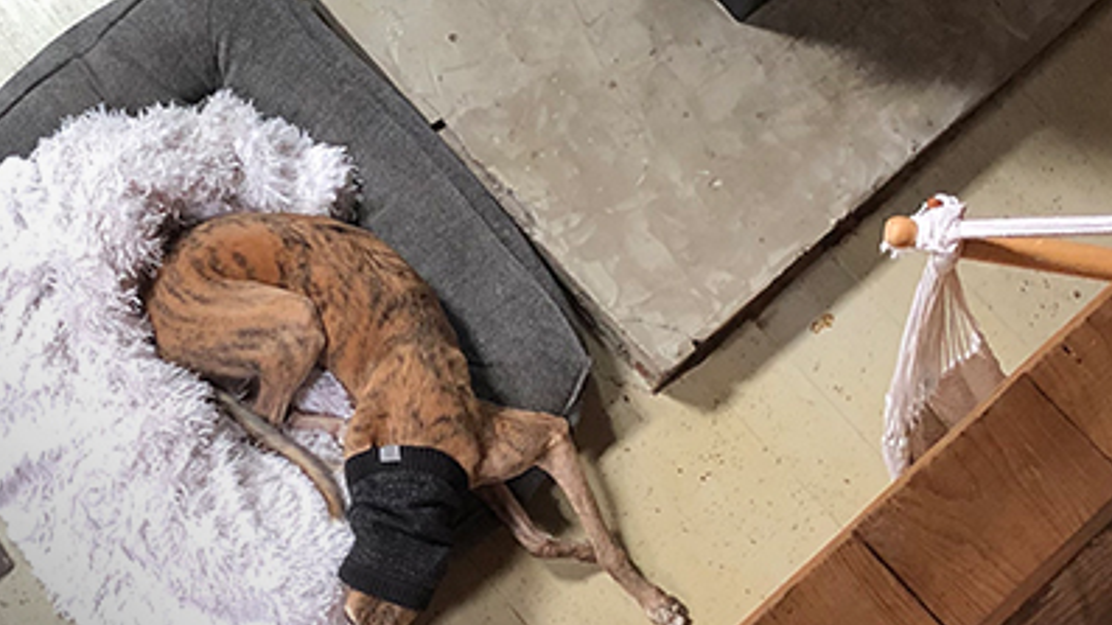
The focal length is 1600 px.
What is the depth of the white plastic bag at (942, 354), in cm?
217.6
